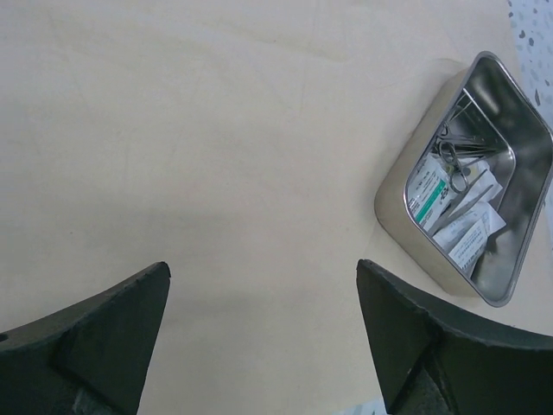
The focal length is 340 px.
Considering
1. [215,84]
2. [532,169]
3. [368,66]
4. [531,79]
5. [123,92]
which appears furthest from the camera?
[531,79]

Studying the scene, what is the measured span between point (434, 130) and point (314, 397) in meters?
0.252

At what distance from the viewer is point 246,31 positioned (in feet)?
0.924

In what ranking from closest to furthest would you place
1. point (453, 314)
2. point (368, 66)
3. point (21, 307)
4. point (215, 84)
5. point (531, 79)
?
point (453, 314) < point (21, 307) < point (215, 84) < point (368, 66) < point (531, 79)

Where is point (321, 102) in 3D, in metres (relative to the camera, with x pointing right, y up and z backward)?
(0.036, 0.097, -0.304)

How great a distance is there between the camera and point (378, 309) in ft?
0.383

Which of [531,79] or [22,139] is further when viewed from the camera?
[531,79]

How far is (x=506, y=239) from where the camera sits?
0.357 m

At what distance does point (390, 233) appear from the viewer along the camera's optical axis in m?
0.308

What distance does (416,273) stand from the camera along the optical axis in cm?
32.0

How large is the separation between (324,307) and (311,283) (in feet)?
0.075

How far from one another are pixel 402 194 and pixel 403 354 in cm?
19.9

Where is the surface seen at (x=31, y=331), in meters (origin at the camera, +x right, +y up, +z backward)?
(-0.058, -0.028, -0.077)

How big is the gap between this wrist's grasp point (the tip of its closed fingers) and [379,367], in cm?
6.1

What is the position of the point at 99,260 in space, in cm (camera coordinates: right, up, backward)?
(-11.4, -3.1, -20.9)

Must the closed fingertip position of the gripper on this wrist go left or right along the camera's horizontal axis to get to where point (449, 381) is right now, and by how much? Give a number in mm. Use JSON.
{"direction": "right", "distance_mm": 44}

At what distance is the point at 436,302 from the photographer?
0.095 m

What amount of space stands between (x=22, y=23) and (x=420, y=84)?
0.352m

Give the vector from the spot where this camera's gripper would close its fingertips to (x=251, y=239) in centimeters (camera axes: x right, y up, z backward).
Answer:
(-1.5, 0.3, -10.6)

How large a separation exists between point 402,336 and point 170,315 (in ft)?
0.557

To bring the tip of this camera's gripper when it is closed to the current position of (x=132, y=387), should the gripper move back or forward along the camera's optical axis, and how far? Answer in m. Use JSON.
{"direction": "back", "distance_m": 0.040}

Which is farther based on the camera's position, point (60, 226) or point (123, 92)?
point (123, 92)

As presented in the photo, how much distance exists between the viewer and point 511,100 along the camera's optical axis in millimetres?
381

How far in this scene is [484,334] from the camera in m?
0.069

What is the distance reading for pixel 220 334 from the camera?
23.4 centimetres

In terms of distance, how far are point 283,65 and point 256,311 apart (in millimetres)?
207

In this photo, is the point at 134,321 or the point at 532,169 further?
the point at 532,169
